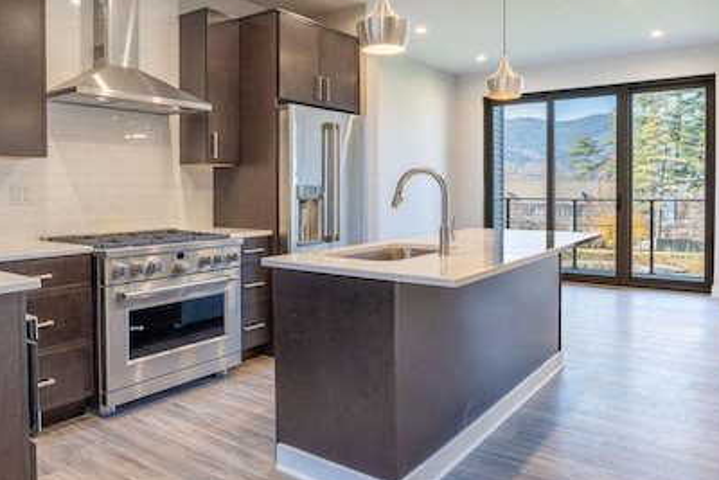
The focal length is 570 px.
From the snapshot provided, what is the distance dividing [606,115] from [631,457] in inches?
204

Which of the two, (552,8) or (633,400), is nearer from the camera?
(633,400)

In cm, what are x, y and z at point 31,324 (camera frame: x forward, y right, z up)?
(201, -114, -29)

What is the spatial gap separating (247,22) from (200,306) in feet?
7.05

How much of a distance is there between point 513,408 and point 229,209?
2507 millimetres

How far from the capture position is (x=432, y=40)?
19.5 ft

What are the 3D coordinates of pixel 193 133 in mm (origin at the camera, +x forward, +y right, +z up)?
(4126, -1207, 777)

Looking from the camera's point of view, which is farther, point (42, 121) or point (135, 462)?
point (42, 121)

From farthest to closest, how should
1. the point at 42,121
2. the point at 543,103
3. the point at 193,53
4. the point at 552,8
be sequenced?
the point at 543,103 → the point at 552,8 → the point at 193,53 → the point at 42,121

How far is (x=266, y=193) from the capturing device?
13.5ft

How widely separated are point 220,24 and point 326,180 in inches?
54.0

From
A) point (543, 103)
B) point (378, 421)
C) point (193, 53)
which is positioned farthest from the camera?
point (543, 103)

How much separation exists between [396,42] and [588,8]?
121 inches

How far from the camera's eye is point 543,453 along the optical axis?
2613mm

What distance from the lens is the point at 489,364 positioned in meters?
2.86

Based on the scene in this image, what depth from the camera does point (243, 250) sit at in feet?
12.8

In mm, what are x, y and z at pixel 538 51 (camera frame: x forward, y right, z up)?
(6402, 2054, 2173)

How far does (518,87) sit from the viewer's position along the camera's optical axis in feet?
12.5

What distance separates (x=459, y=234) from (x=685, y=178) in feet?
13.8

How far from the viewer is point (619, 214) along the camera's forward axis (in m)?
6.75

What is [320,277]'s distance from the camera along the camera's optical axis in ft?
7.49

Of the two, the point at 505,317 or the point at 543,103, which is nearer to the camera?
the point at 505,317

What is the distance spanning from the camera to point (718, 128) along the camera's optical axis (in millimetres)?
6070
